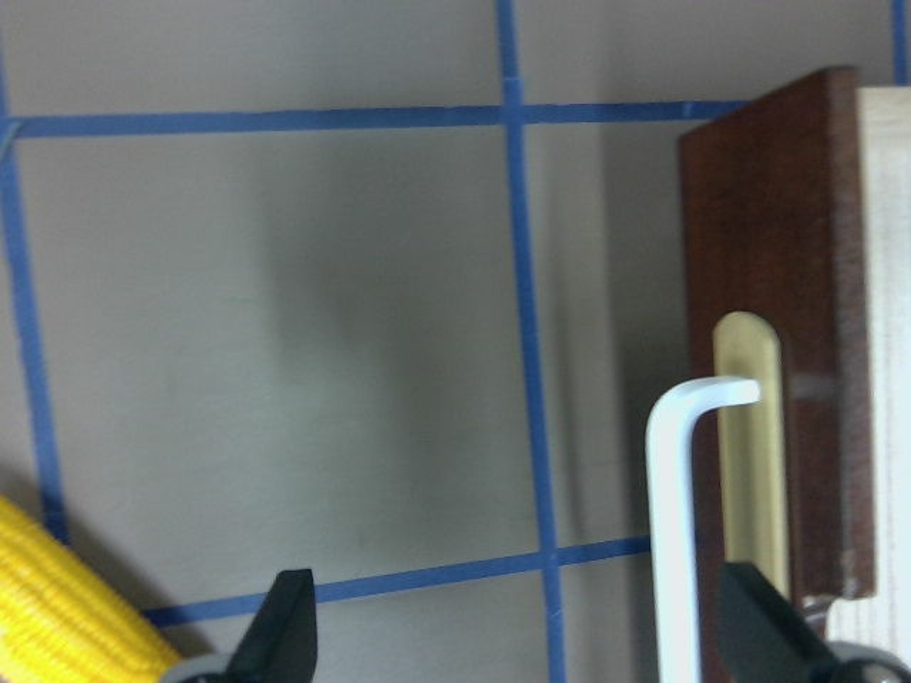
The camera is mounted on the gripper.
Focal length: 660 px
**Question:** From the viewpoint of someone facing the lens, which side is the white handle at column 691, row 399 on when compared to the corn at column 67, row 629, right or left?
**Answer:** Left.

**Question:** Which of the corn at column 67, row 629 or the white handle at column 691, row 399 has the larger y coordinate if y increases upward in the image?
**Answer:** The white handle.

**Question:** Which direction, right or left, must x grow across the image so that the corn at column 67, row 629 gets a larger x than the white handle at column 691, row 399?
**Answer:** Left.

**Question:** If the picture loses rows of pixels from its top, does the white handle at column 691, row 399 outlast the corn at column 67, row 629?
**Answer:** No.

